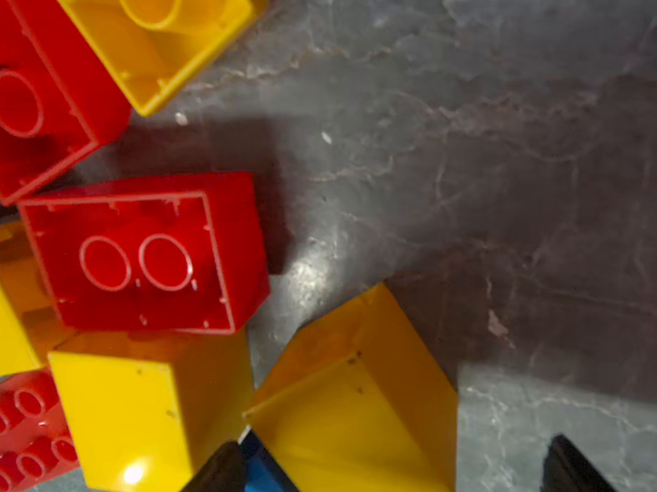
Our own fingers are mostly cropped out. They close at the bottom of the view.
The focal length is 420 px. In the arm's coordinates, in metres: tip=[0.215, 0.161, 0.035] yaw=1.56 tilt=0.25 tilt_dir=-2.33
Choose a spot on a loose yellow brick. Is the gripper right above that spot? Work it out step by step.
Loose yellow brick: pixel (355, 414)
Where the gripper would land: (392, 470)
Error right in the picture ≈ -0.007 m
Error up in the picture ≈ 0.015 m
Picture right, in the arm's axes = (cos(yaw), sin(yaw)) = (cos(1.56), sin(1.56)) = (0.011, 1.000)
Picture up, in the arm's axes = (-sin(yaw), cos(yaw)) = (-1.000, 0.011)
Move = error right · picture right + error up · picture up = -0.007 · (0.011, 1.000) + 0.015 · (-1.000, 0.011) = (-0.015, -0.007) m
Target = tip + move = (0.215, 0.161) + (-0.015, -0.007) = (0.200, 0.154) m
Length of the move = √((-0.015)² + (-0.007)²) = 0.017 m
Lined up (within 0.02 m)? 0.017 < 0.02, so yes
